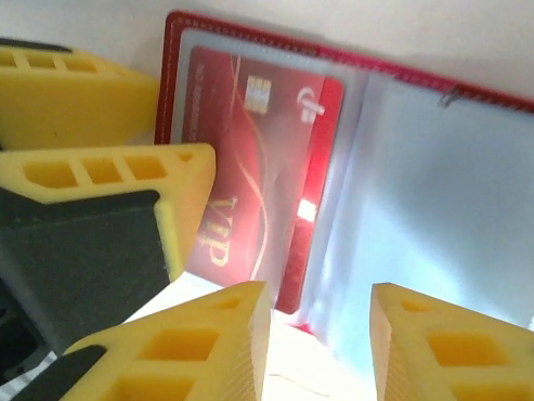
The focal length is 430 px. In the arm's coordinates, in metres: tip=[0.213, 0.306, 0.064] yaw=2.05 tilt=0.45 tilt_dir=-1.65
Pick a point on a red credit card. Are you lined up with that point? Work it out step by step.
Red credit card: at (267, 116)
Going straight down, the gripper lands at: (374, 225)
Error right in the picture ≈ -0.036 m
Error up in the picture ≈ 0.033 m
Picture right, in the arm's axes = (cos(yaw), sin(yaw)) = (cos(2.05), sin(2.05)) = (-0.461, 0.887)
Picture up, in the arm's axes = (-sin(yaw), cos(yaw)) = (-0.887, -0.461)
Move = error right × picture right + error up × picture up = -0.036 × (-0.461, 0.887) + 0.033 × (-0.887, -0.461) = (-0.013, -0.047) m
New position = tip + move = (0.213, 0.306) + (-0.013, -0.047) = (0.200, 0.259) m
Length of the move = √((-0.013)² + (-0.047)²) = 0.049 m
Lined up (within 0.02 m)? 0.049 ≥ 0.02, so no
